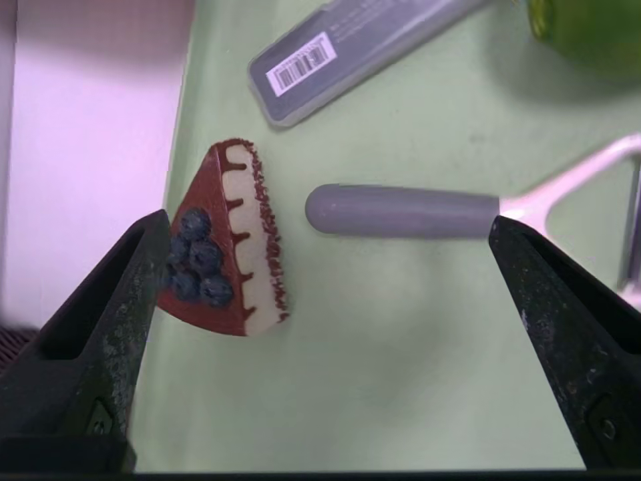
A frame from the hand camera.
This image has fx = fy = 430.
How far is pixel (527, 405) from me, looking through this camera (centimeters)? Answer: 20.0
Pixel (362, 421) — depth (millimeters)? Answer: 232
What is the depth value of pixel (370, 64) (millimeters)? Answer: 192
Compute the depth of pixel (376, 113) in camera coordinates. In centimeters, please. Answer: 20.6
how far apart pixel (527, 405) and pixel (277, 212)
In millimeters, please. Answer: 152
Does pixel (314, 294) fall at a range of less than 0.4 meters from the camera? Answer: Yes.
